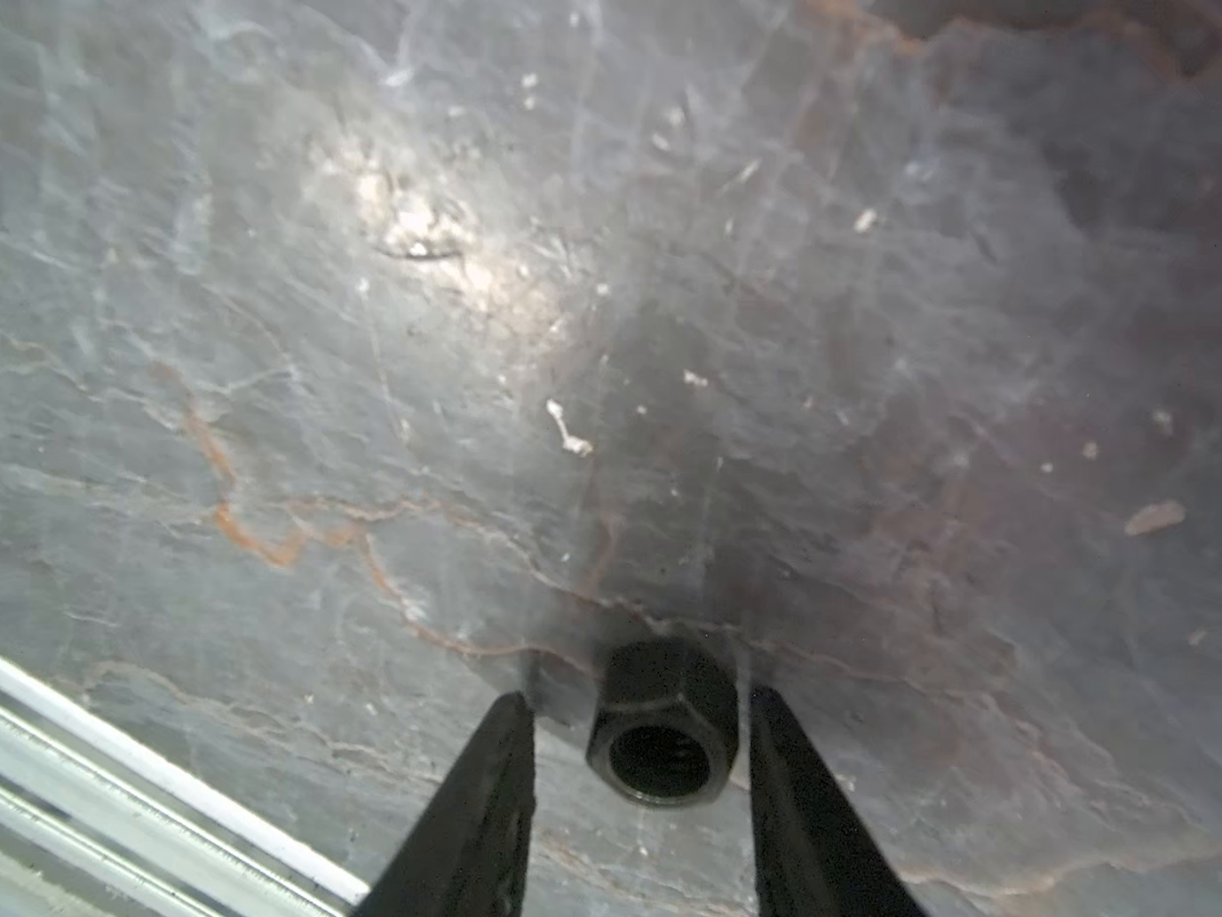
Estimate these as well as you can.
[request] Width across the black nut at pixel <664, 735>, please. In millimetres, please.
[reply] About 20 millimetres
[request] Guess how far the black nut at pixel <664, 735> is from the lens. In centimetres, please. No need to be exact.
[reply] About 9 centimetres
